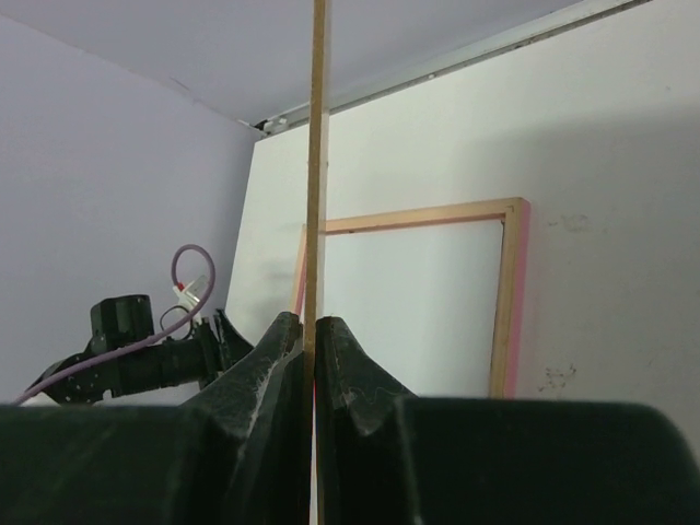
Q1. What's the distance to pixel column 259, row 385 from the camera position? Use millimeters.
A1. 85 mm

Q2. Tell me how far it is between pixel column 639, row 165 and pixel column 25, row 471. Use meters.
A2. 0.488 m

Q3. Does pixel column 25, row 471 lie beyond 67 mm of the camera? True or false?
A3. false

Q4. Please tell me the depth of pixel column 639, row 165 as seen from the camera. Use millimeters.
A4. 423 mm

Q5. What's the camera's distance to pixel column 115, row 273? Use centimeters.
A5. 75.3 cm

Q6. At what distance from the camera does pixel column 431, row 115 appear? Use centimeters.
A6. 60.7 cm

